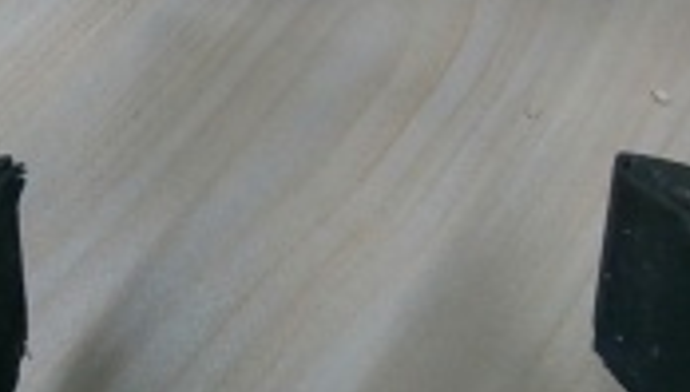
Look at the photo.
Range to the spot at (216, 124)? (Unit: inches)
5.3in or so.

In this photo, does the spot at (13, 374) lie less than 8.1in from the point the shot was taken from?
yes

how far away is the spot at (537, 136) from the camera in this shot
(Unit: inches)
5.4in or so.

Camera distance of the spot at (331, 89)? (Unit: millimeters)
Looks like 139mm.

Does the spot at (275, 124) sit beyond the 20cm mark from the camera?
no

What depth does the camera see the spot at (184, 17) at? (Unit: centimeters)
Roughly 14.3cm from the viewpoint.

